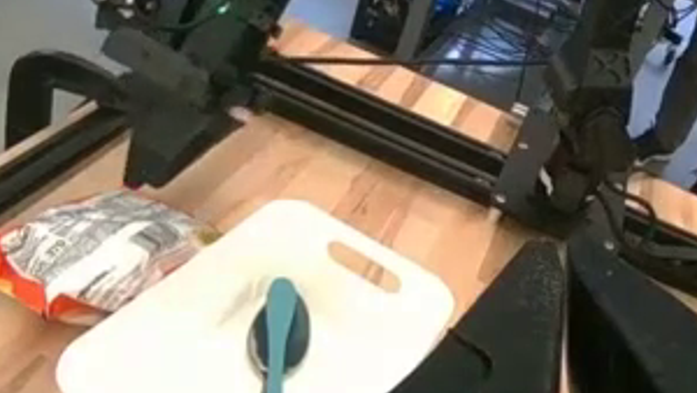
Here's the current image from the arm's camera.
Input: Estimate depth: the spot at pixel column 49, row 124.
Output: 63.5 centimeters.
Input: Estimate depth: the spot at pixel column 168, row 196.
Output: 62.2 centimeters.
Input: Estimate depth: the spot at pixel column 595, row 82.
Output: 59.5 centimeters.
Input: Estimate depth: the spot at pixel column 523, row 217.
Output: 68.1 centimeters.
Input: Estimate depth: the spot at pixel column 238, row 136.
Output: 70.7 centimeters.
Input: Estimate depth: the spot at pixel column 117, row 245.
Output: 49.9 centimeters.
